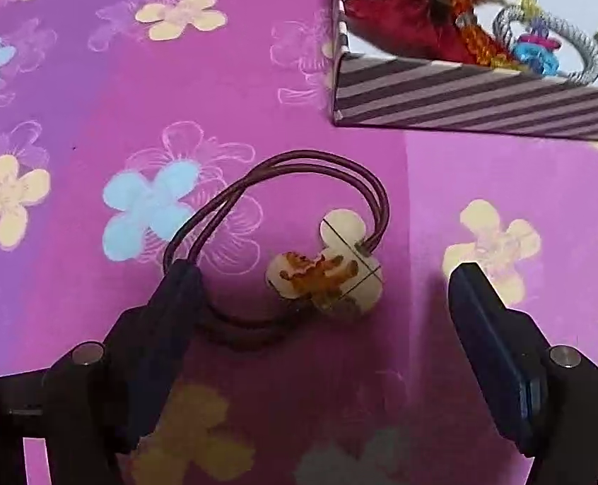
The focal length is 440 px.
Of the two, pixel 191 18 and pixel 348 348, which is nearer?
pixel 348 348

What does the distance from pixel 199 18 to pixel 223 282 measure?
0.128 meters

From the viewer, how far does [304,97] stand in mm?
165

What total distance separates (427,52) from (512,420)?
14.5cm

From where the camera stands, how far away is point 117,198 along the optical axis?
0.482 feet

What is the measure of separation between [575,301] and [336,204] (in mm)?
96

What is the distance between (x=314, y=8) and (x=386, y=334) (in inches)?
5.98

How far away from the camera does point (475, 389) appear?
12.6 centimetres

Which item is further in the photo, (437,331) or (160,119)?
(160,119)

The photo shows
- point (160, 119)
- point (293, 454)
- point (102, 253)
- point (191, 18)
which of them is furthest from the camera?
point (191, 18)

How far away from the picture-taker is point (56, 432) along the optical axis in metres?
0.062

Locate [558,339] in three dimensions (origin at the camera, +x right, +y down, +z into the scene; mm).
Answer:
(89, 38, 131)

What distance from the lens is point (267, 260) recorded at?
14.1 centimetres

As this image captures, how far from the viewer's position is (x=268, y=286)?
5.41 inches

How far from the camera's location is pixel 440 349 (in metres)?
0.131

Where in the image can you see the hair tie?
(324, 268)

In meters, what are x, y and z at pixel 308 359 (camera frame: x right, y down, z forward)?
(0.003, 0.036, 0.130)

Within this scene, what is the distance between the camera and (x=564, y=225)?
0.485ft
